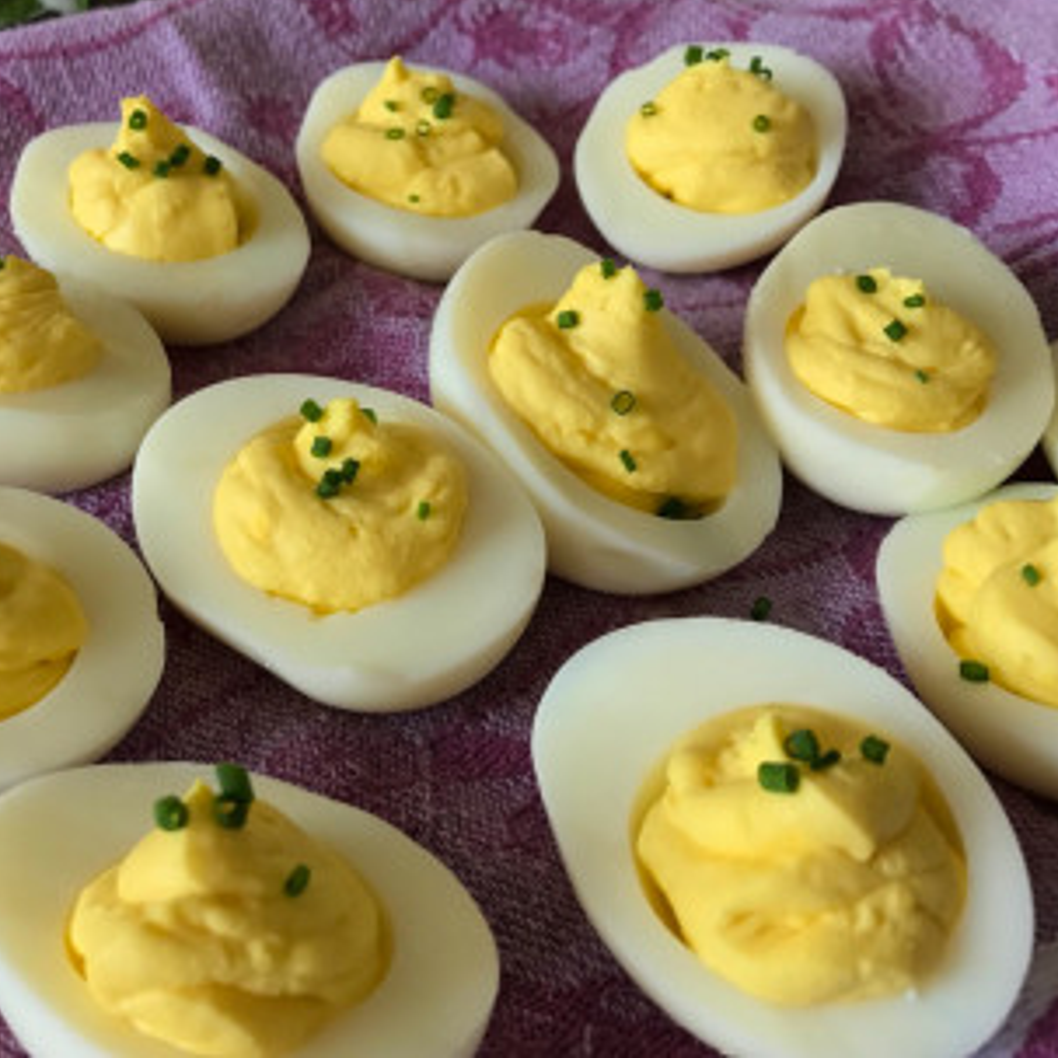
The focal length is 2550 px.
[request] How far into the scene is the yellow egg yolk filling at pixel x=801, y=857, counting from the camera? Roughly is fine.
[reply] 10 in
